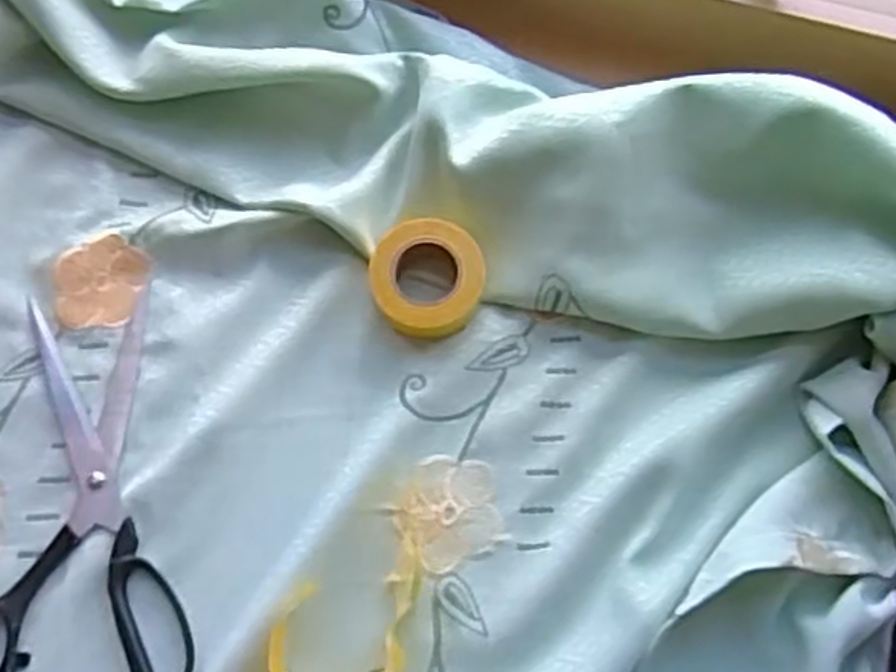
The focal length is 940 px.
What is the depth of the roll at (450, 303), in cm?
56.0
